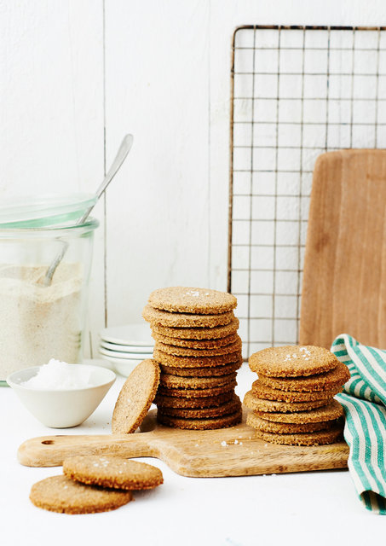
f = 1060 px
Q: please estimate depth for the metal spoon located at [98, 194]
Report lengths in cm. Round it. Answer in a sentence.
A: Measured from the camera, the metal spoon located at [98, 194] is 96 centimetres away.
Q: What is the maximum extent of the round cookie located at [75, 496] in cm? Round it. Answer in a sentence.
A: Physically, the round cookie located at [75, 496] is about 6 centimetres in length.
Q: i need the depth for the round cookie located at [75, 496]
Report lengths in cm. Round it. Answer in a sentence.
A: The round cookie located at [75, 496] lies at roughly 68 centimetres from the camera.
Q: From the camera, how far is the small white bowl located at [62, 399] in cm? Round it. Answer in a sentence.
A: From where the picture was taken, the small white bowl located at [62, 399] is about 80 centimetres away.
